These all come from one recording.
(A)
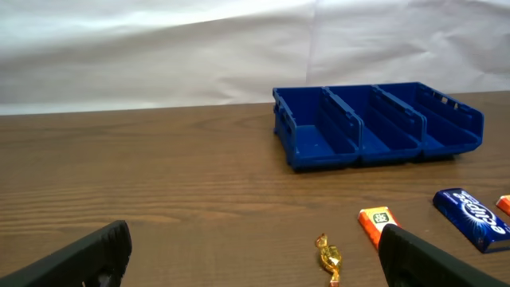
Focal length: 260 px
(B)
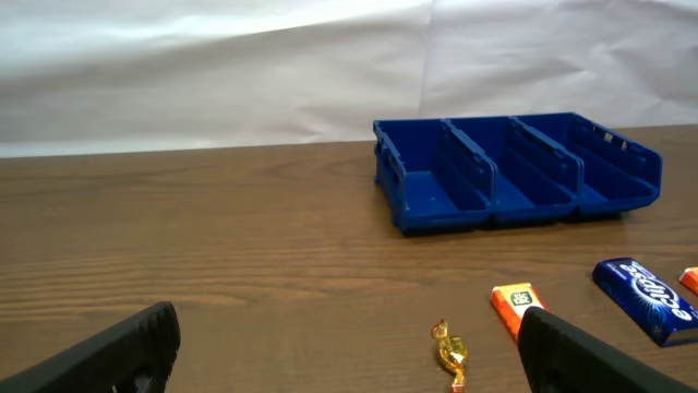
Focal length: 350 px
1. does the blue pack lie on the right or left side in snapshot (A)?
right
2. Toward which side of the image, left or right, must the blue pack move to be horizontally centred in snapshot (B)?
left
